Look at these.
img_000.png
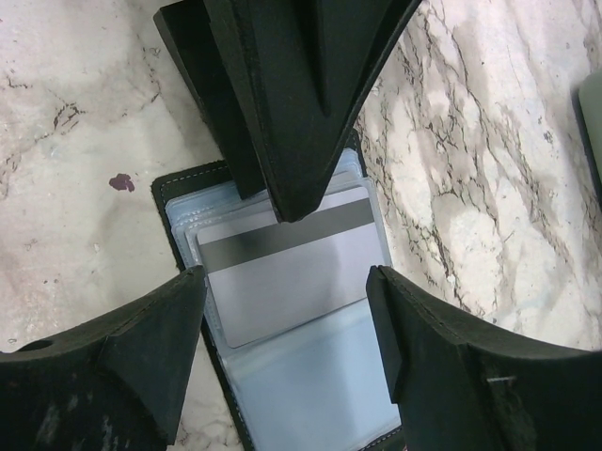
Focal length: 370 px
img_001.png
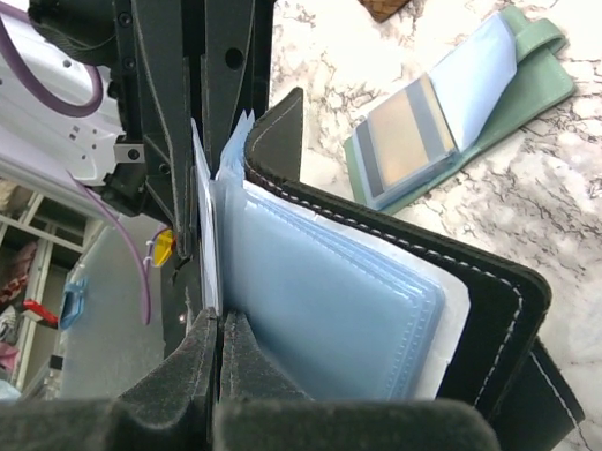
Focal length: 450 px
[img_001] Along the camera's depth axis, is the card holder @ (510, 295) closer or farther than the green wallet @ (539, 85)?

closer

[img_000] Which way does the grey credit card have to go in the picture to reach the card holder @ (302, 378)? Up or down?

down

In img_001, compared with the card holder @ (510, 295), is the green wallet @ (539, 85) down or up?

up

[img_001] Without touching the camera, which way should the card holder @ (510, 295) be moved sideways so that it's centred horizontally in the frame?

left

